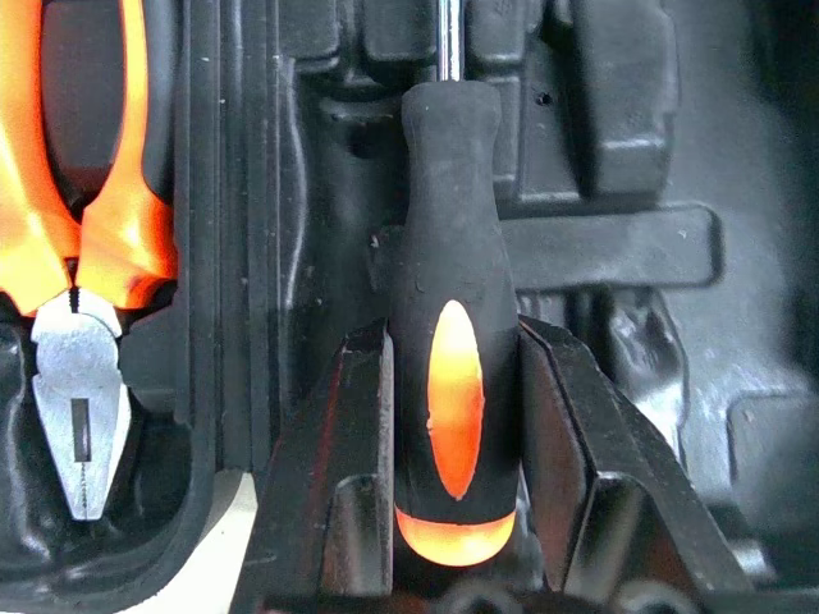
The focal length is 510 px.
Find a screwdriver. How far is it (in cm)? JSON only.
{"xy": [456, 346], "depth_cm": 7.9}
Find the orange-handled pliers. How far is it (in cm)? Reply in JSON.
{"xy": [82, 243], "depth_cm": 11.4}
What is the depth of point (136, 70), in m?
0.113
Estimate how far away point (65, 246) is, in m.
0.116
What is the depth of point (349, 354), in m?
0.079
